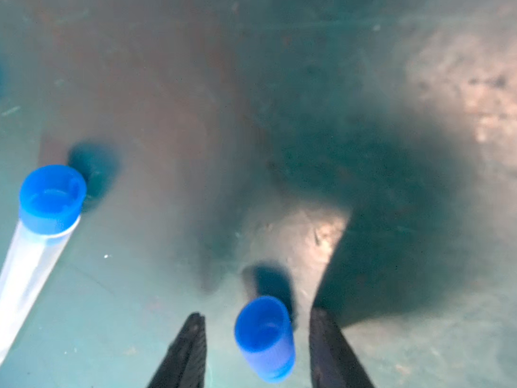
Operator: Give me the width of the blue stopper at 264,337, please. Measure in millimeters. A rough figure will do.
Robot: About 16 millimetres across.
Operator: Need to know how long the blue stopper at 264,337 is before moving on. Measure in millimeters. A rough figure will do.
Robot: It's 25 millimetres long.
